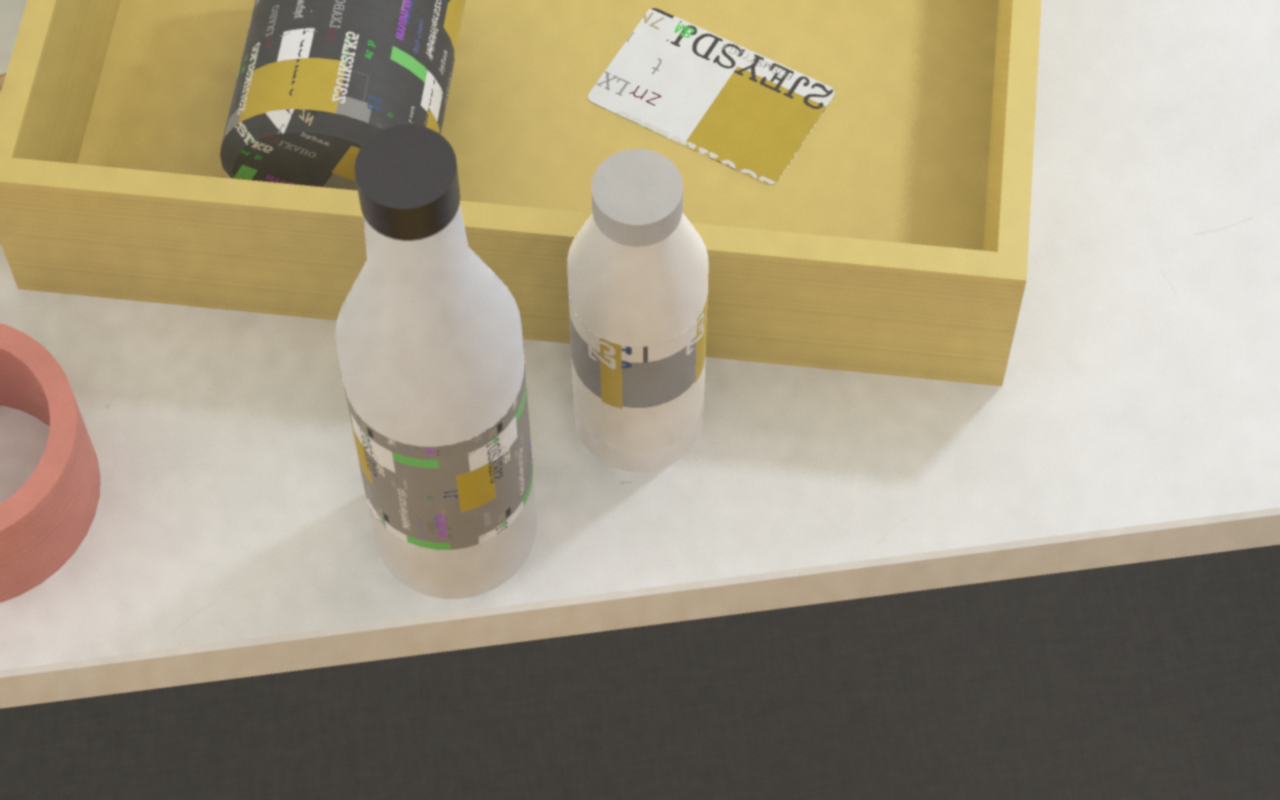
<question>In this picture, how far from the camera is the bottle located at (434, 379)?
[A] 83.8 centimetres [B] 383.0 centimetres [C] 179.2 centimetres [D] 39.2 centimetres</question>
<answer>A</answer>
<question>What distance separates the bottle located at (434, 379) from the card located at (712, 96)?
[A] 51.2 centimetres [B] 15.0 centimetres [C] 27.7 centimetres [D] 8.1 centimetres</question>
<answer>C</answer>
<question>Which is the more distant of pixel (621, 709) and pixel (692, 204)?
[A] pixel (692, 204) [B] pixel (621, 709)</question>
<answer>B</answer>
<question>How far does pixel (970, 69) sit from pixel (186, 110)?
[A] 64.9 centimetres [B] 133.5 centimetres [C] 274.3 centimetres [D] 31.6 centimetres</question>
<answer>D</answer>
